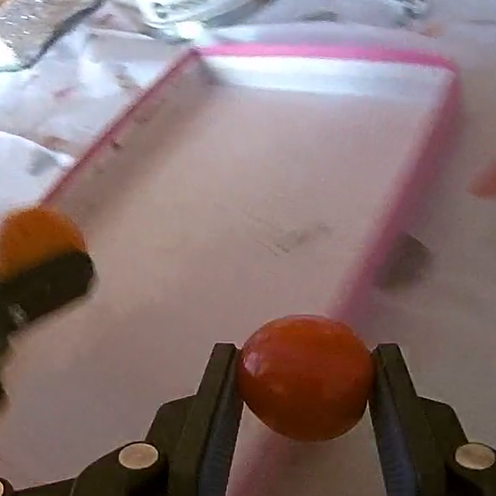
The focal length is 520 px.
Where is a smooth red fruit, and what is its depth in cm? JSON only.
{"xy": [305, 378], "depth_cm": 10.0}
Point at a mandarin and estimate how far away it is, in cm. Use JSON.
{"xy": [37, 239], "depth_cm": 16.2}
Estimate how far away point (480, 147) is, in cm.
24.5
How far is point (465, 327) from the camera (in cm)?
18.6
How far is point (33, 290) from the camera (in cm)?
14.4
